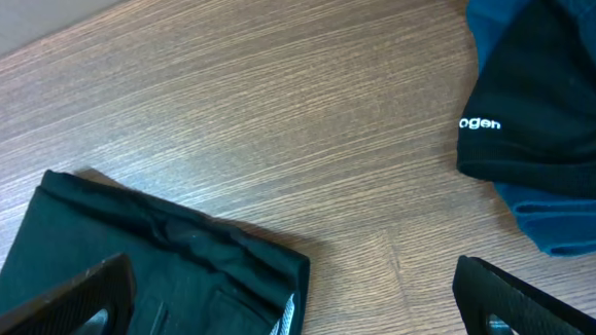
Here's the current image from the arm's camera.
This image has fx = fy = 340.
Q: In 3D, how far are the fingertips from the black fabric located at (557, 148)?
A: Around 21.5 cm, I'd say.
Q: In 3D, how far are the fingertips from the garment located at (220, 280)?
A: Around 18.5 cm, I'd say.
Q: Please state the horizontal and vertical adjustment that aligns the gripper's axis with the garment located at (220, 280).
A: The gripper should go 6.3 cm left and 12.7 cm down.
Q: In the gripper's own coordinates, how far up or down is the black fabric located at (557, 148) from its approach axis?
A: The gripper should go 2.0 cm down.
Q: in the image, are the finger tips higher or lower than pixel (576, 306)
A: In the image, the finger tips appear higher than pixel (576, 306).
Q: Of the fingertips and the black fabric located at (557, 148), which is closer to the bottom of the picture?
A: The fingertips are closer to the bottom edge than the black fabric located at (557, 148).
